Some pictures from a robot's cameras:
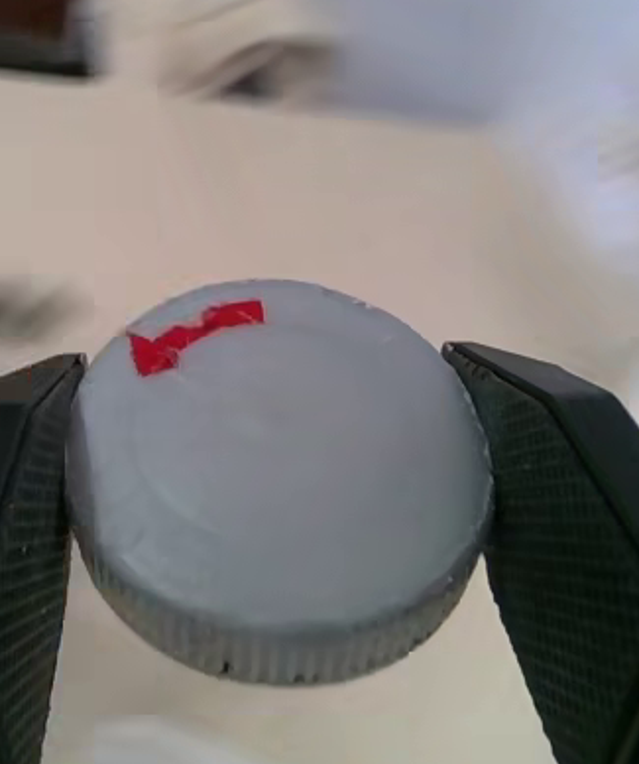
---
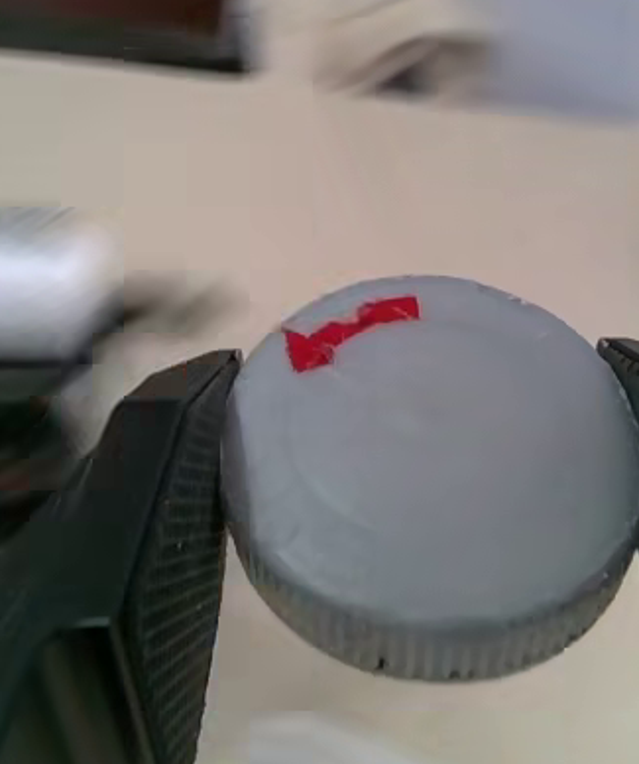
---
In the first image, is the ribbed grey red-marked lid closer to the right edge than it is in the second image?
no
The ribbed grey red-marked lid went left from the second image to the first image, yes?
yes
